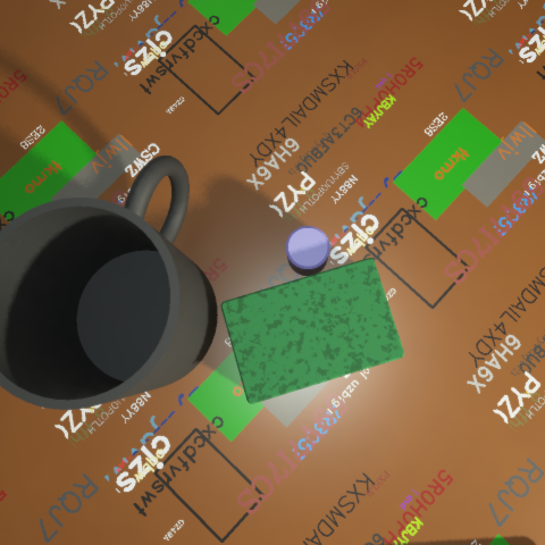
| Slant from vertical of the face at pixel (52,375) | 0 degrees |
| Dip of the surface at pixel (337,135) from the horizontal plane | 0 degrees |
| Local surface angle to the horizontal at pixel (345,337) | 0 degrees |
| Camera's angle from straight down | 9 degrees |
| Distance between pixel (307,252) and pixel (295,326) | 0.043 meters |
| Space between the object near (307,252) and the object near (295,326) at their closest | 0.005 meters |
